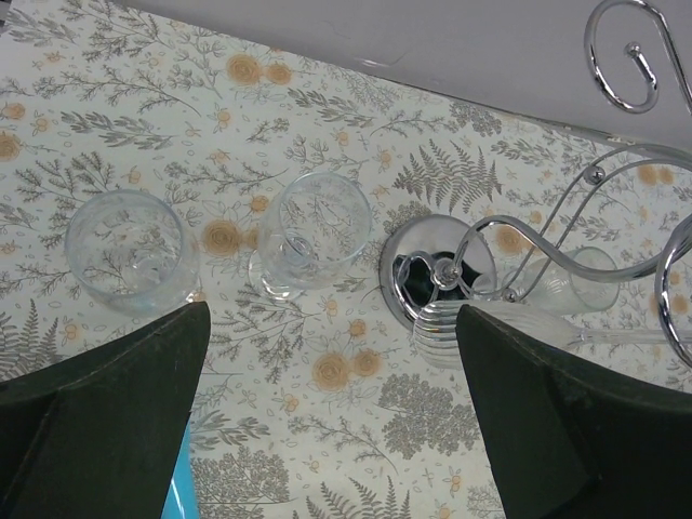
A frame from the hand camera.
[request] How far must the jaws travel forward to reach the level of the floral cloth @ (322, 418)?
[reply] Approximately 75 mm
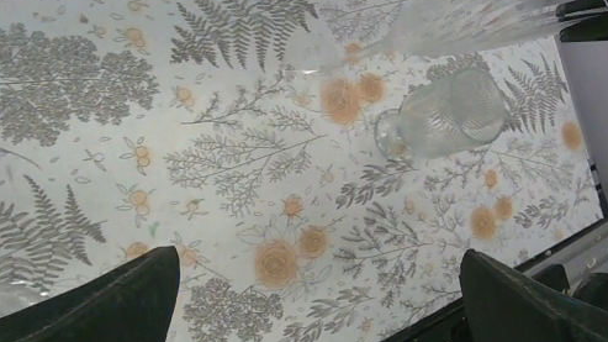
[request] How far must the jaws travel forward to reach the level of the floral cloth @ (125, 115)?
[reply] Approximately 211 mm
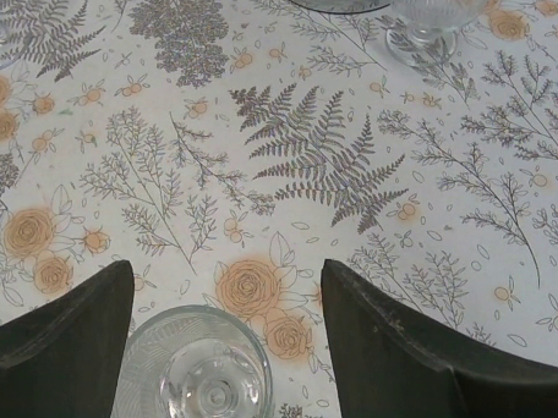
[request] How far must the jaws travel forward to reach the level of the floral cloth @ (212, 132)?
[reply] Approximately 208 mm
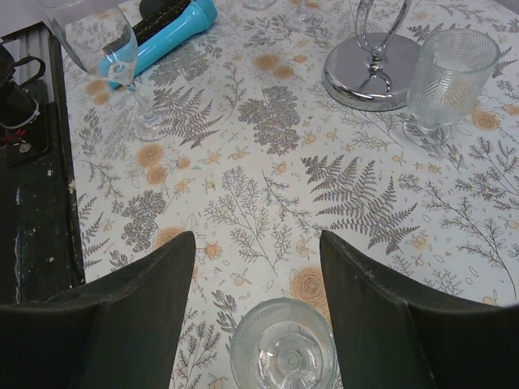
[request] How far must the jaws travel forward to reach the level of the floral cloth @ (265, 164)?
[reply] Approximately 217 mm
